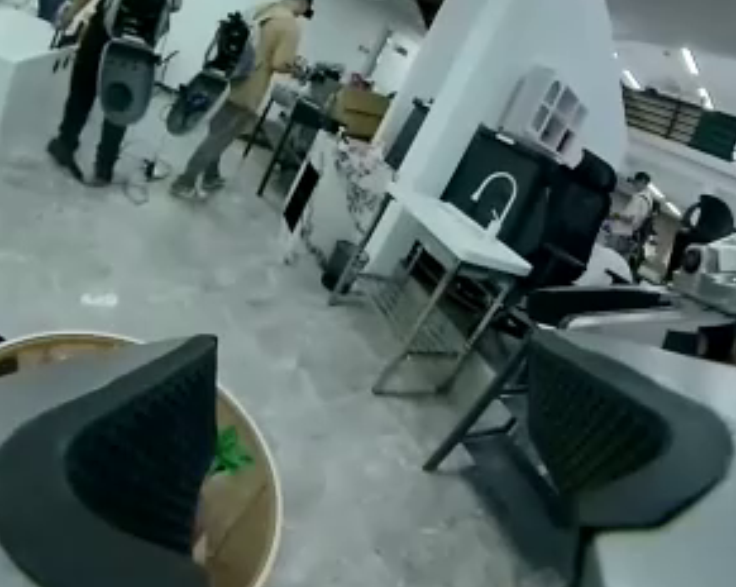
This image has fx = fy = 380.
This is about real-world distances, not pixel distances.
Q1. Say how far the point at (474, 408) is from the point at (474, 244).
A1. Roughly 2.2 ft.

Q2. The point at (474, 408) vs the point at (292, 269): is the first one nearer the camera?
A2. Yes.

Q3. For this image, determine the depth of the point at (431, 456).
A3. Roughly 5.2 ft.

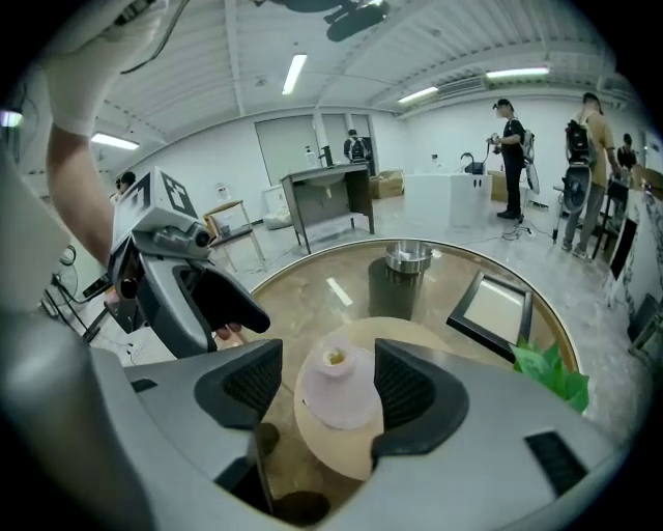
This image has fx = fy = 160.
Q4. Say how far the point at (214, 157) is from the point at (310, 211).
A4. Roughly 11.3 ft.

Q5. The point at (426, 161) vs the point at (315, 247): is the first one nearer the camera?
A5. No.

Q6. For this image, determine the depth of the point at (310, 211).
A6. Roughly 5.9 ft.

